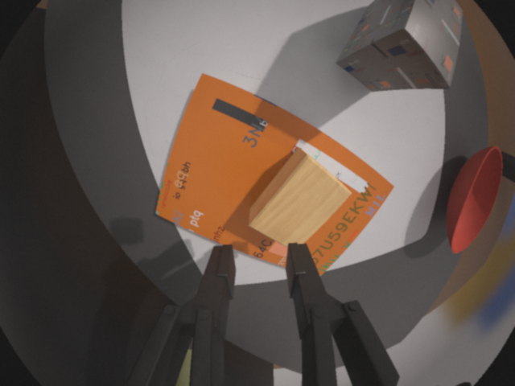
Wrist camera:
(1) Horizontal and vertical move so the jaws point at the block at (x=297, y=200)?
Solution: 2.1 centimetres right, then 3.1 centimetres up
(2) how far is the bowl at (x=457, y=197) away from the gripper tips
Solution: approx. 21.7 centimetres
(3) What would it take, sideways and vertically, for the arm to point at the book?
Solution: 1.1 centimetres left, then 4.6 centimetres up
